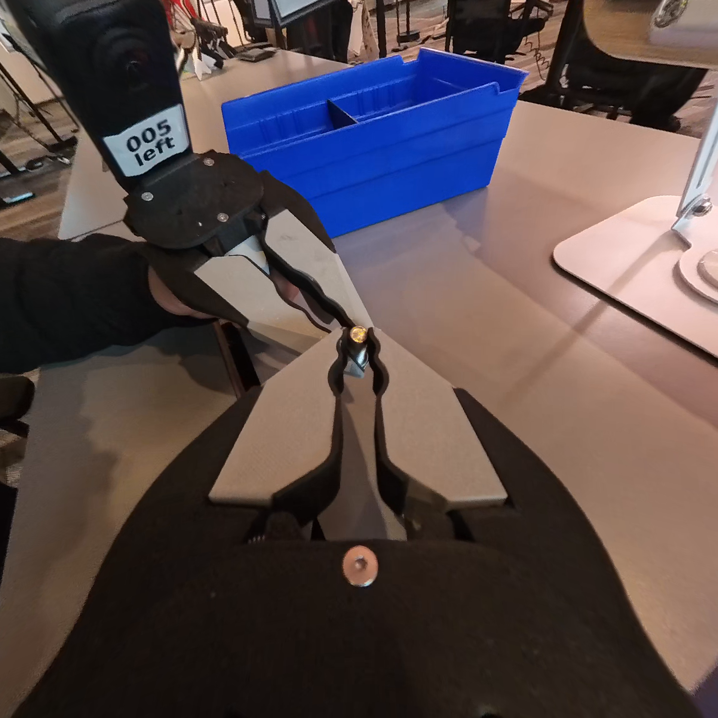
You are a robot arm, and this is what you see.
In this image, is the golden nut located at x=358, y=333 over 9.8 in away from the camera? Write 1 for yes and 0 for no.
0
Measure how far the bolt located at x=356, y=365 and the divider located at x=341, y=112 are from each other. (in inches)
That's roughly 14.7 in.
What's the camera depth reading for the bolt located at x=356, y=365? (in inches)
The camera is 6.1 in from the bolt located at x=356, y=365.
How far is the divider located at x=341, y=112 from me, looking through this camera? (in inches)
Maybe 14.5 in.
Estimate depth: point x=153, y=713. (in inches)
The depth is 1.4 in.
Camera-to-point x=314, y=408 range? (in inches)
I'd estimate 3.4 in.
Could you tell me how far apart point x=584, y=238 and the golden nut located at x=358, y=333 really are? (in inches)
The distance is about 10.8 in.
